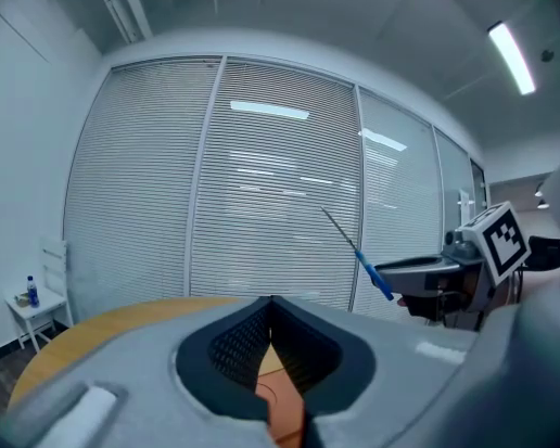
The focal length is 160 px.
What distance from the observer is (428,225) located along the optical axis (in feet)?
4.190

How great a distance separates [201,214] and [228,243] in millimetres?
235

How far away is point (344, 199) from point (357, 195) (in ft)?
0.383

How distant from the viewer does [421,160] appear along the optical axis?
1273 millimetres

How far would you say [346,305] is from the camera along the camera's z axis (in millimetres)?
1089

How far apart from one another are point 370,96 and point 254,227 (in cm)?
155.5

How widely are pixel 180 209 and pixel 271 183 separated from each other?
570 millimetres

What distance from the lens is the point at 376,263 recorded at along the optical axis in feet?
3.733

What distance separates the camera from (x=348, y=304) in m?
1.094

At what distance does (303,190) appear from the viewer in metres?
1.020

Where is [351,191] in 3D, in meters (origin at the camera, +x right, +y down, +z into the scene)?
(0.502, -0.227, 1.092)

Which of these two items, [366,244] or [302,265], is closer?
[302,265]

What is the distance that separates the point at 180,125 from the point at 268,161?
63.5 cm

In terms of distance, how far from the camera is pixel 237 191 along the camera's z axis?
939mm

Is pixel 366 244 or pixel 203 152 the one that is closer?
pixel 203 152

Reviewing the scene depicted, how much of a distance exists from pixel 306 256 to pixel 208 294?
2.120 feet

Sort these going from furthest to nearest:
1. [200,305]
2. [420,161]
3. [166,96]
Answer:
[420,161]
[166,96]
[200,305]

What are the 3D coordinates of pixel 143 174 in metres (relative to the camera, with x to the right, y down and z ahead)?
(-0.855, -0.308, 0.821)

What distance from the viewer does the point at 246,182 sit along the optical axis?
0.950 meters

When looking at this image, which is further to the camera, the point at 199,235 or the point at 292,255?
the point at 292,255

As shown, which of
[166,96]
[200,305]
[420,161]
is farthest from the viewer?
[420,161]

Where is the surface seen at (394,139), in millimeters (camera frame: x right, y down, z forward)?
(1032, -748, 1197)

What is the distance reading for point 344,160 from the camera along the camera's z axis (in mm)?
1083
